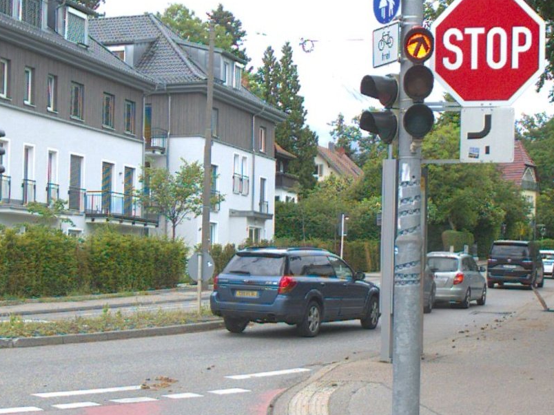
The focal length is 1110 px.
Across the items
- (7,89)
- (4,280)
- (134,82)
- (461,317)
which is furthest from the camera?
(134,82)

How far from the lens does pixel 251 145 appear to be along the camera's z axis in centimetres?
6642

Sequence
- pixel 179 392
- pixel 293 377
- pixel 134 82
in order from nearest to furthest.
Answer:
pixel 179 392
pixel 293 377
pixel 134 82

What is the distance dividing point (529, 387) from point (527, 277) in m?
32.6

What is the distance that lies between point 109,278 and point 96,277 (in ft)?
1.83

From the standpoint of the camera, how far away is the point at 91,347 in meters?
17.0

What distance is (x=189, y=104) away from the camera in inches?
2337

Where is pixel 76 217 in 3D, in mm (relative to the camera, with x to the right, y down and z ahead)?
(-8670, 410, 47587)

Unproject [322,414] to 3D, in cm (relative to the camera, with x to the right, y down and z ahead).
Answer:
(43, 189, 1062)

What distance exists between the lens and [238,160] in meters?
64.4

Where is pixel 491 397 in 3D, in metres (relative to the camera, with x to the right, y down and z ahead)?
(2.25, 1.90, 11.72)

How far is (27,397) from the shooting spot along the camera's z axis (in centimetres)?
1124

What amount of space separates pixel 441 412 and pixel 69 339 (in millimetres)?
8273

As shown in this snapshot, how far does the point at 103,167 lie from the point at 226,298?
1265 inches

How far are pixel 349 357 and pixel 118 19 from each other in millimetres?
54435

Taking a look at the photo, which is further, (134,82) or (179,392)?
(134,82)

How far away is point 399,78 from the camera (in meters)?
9.17

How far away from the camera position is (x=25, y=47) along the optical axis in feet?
143

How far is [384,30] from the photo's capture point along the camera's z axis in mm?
9224

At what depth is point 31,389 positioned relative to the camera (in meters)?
11.8

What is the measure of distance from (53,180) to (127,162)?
6.38 meters

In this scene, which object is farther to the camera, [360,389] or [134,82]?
[134,82]

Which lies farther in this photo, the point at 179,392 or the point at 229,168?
the point at 229,168
